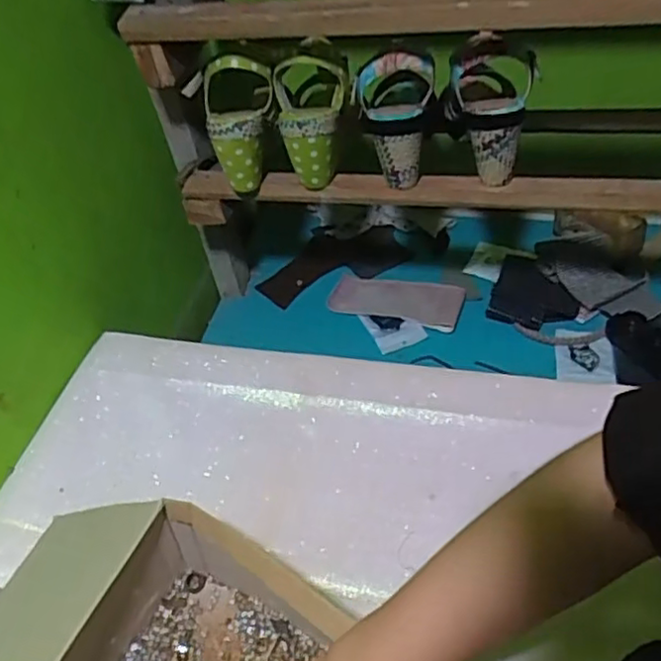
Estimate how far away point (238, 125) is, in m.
0.691
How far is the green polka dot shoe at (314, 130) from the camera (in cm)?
71.4
